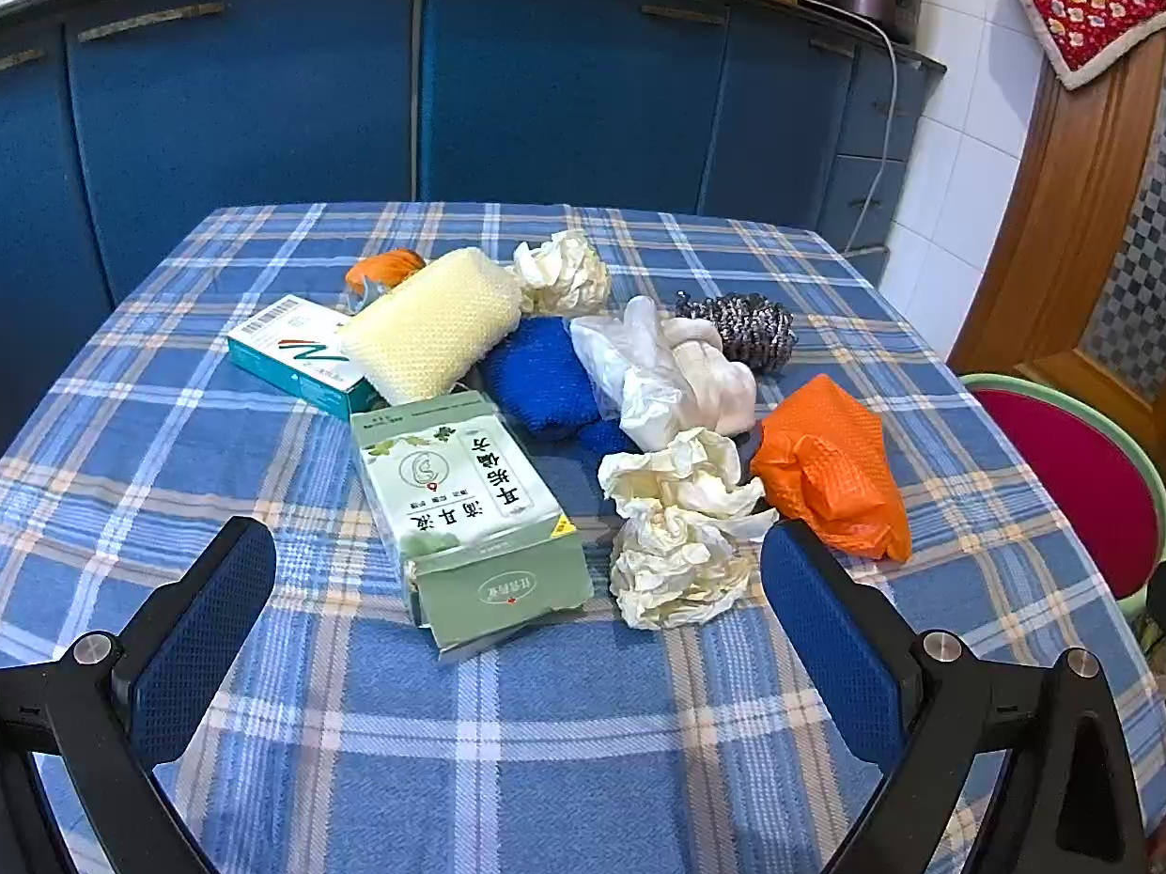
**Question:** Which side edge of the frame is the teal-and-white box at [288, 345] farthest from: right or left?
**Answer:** Right

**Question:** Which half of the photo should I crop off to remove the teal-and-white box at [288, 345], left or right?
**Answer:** Left

